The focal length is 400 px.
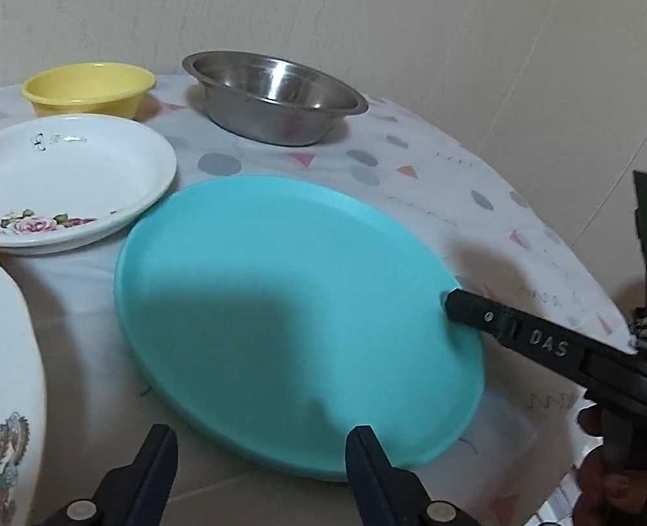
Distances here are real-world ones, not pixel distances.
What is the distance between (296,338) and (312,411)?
39 millimetres

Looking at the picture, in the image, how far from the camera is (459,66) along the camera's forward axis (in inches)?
30.43

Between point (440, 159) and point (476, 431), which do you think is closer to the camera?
point (476, 431)

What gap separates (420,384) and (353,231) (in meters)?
0.116

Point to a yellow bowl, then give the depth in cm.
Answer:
[87,88], 30.4 cm

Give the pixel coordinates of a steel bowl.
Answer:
(275, 98)

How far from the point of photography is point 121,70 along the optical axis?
1.015ft

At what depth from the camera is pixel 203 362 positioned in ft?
0.518

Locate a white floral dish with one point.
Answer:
(58, 182)

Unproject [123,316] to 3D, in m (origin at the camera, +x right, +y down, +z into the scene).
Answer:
(-0.083, 0.021, 0.149)

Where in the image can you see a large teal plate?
[291, 317]

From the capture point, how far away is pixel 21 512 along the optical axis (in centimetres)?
6.5

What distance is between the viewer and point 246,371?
16.3 centimetres

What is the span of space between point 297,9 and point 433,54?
0.339 metres

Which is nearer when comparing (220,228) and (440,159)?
(220,228)

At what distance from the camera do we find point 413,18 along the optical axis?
61.1cm

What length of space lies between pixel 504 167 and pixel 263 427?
1128 millimetres

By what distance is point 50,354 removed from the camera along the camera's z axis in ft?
0.437

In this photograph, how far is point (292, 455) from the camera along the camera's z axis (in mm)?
137

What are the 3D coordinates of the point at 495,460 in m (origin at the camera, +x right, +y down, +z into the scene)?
(0.095, 0.098, 0.176)
